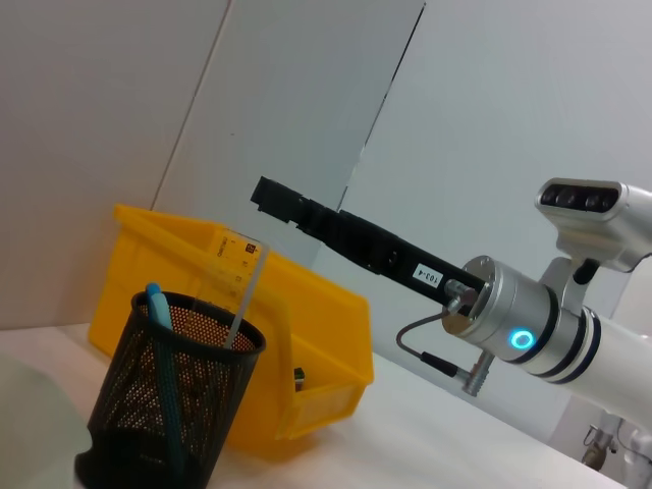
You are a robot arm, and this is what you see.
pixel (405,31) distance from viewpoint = 898 mm
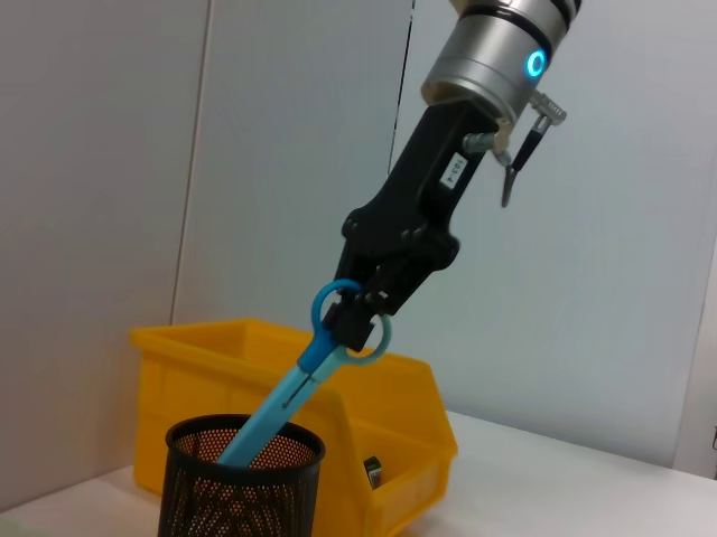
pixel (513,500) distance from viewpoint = 612 mm
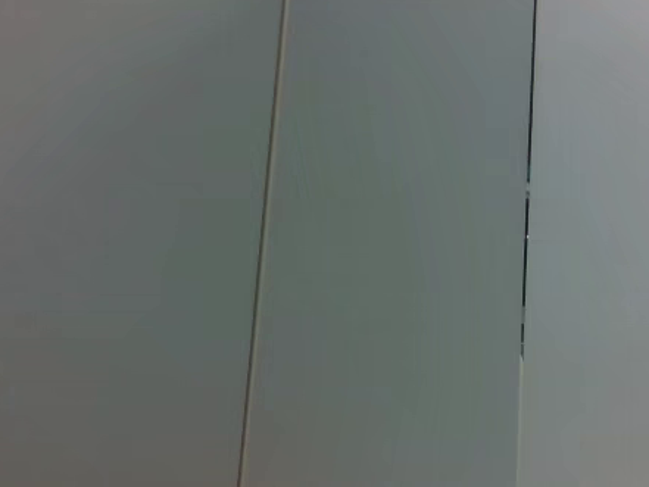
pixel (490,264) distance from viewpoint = 882 mm
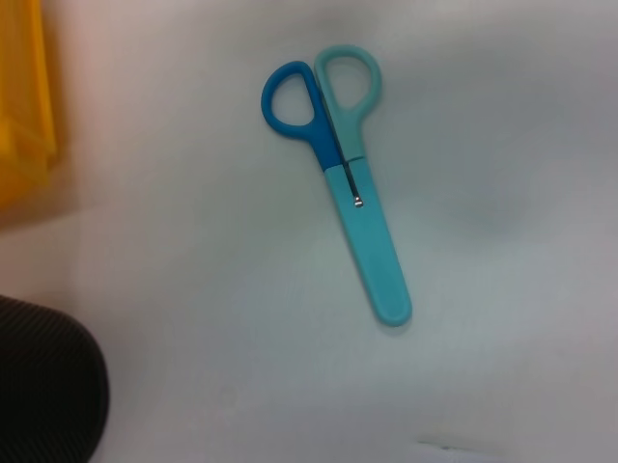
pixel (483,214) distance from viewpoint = 238 mm
